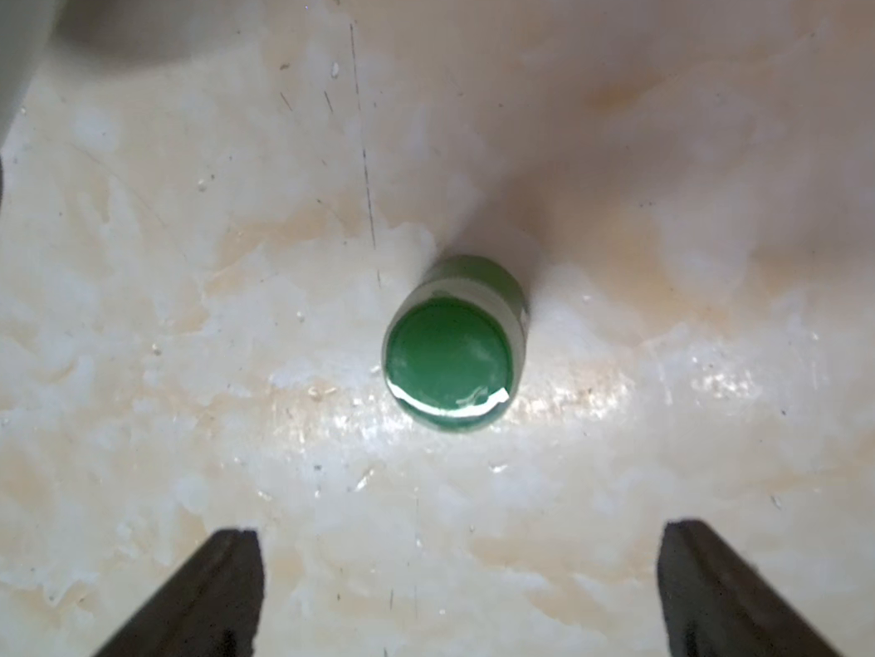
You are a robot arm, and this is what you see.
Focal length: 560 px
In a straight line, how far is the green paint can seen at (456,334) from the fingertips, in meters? ~0.05 meters
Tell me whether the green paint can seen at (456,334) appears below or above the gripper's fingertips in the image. above
